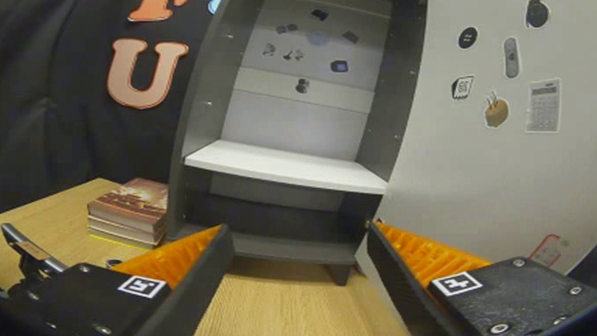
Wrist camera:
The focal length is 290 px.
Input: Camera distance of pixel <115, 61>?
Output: 48.4 cm
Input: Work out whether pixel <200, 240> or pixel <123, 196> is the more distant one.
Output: pixel <123, 196>
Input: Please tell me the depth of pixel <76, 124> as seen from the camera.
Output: 49.2 cm
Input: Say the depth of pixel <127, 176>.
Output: 56.5 cm
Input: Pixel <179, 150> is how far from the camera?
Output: 24.5 cm
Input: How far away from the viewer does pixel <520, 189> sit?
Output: 10.7 cm
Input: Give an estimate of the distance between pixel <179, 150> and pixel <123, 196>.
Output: 22.3 cm
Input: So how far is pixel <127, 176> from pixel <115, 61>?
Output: 29.9 cm
